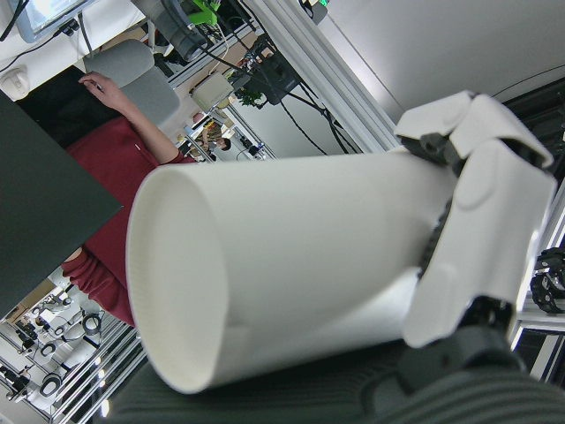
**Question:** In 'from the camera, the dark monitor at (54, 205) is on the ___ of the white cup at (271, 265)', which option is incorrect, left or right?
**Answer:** right

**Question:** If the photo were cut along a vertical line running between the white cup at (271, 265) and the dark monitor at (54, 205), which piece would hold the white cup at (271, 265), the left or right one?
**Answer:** right

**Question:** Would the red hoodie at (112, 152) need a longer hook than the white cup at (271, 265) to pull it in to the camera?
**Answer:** yes

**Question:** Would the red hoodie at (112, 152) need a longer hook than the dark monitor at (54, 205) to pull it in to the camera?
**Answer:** yes

